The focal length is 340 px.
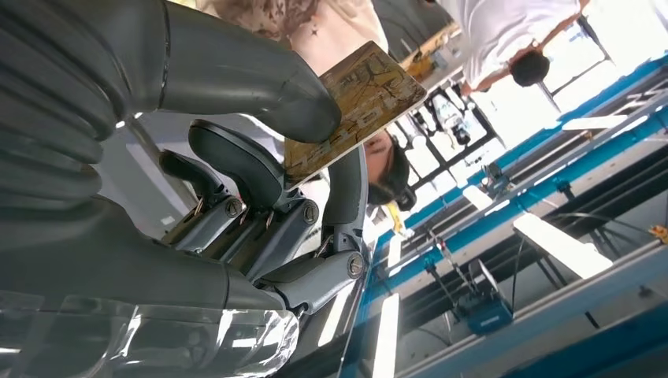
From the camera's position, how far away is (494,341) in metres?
2.067

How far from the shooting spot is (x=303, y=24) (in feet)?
2.666

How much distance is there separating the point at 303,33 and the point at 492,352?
2155 millimetres

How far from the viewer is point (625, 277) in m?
1.830

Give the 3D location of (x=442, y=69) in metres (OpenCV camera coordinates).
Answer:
(0.916, -1.034, 2.824)

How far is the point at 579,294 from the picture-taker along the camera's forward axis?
6.248 ft

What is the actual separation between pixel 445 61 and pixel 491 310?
199.0 centimetres

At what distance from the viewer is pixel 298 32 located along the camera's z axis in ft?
2.680

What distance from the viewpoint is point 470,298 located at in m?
2.023

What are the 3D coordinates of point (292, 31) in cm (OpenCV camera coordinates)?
(-9.7, -39.4, 82.0)

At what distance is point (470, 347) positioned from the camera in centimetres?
213.1

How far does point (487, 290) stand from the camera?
195.1 cm

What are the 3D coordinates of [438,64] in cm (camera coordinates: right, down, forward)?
(88.9, -108.8, 284.4)

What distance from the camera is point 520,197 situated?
3.432 m
